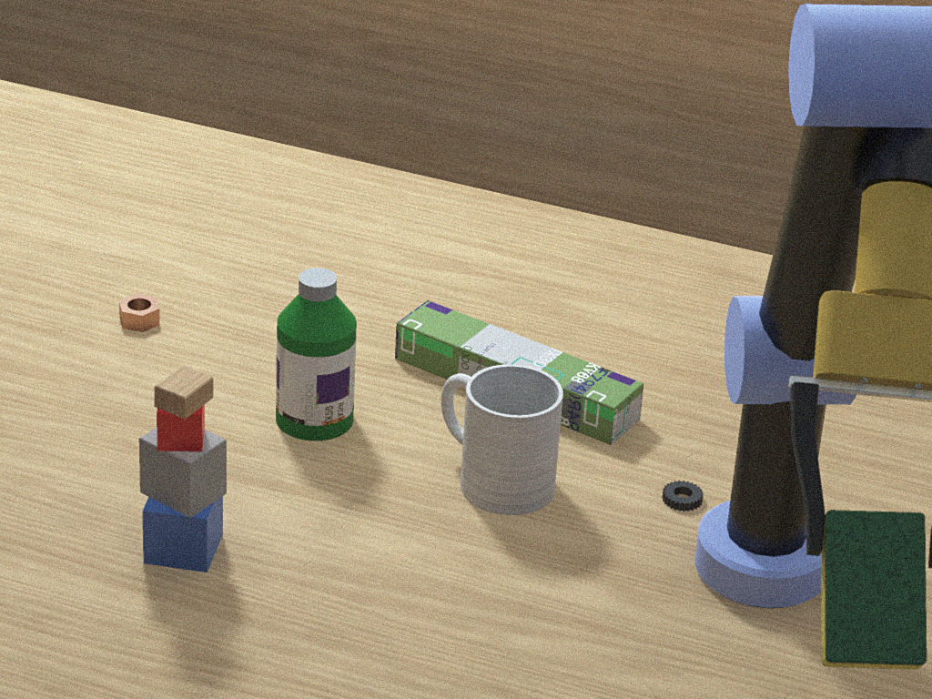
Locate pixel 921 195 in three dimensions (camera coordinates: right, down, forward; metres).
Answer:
(0.289, -0.098, 1.639)

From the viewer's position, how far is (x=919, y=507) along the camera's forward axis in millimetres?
2044

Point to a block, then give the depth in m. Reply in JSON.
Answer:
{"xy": [181, 536], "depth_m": 1.912}

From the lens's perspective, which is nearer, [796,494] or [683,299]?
[796,494]

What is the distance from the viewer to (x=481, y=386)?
6.616 feet

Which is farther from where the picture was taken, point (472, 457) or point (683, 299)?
point (683, 299)

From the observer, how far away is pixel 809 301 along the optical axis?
1771 mm

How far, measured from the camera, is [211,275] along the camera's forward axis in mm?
2290

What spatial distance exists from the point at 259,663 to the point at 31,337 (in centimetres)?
47.6

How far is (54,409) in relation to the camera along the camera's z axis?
82.64 inches

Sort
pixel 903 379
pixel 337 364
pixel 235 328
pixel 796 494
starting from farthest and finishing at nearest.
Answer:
1. pixel 235 328
2. pixel 337 364
3. pixel 796 494
4. pixel 903 379

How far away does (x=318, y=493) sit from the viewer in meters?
2.018

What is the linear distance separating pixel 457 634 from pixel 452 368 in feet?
1.106

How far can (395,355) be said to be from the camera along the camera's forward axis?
7.172 ft

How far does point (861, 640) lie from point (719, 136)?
3.440ft

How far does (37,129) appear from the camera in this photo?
2506 mm

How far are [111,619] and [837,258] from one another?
1.917 feet

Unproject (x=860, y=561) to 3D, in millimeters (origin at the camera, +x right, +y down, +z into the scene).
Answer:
(243, 130, 1591)
